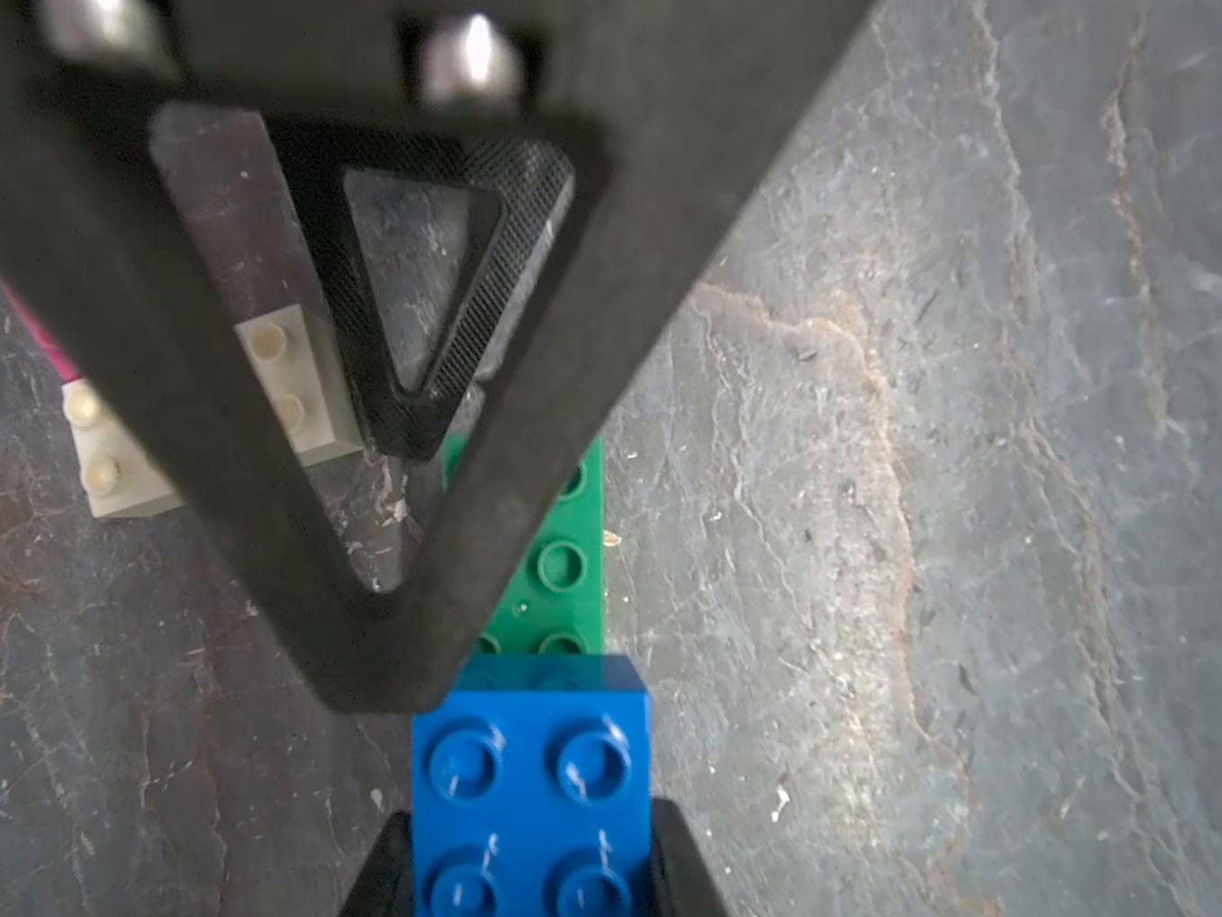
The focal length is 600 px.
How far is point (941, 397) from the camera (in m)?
0.147
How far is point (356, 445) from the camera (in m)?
0.155
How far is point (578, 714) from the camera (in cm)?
7.7
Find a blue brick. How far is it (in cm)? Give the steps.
Position in the image: (531, 747)
Edge pixels: (415, 860), (647, 860)
Apparent span = 647 - 415 = 232 px
True span ~ 2.9 cm
Distance = focal length * true span / apparent span = 600 * 2.9 / 232 = 7.5 cm
